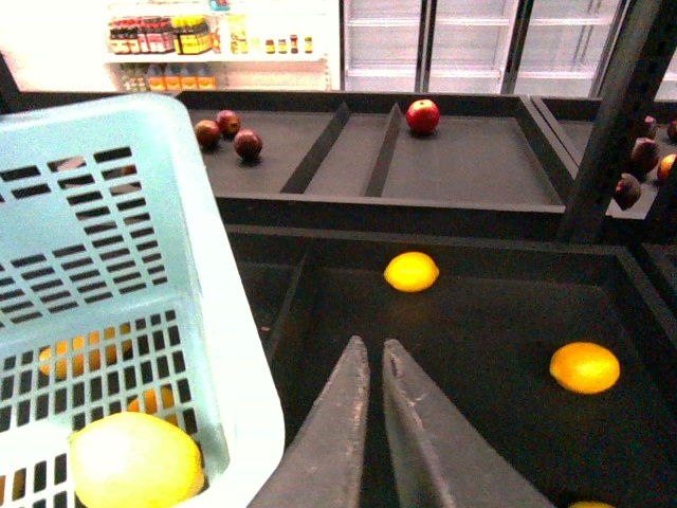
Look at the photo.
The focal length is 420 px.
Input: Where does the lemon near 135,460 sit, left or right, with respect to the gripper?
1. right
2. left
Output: 2. left
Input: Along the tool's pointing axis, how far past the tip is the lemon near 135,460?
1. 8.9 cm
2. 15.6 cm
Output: 1. 8.9 cm
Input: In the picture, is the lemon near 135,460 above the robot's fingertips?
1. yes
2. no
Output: 2. no
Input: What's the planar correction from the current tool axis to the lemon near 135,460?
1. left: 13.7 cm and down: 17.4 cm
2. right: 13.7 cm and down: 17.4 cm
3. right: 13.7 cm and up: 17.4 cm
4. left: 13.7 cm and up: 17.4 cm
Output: 1. left: 13.7 cm and down: 17.4 cm
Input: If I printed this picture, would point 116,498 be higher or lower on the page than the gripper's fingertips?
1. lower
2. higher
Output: 1. lower
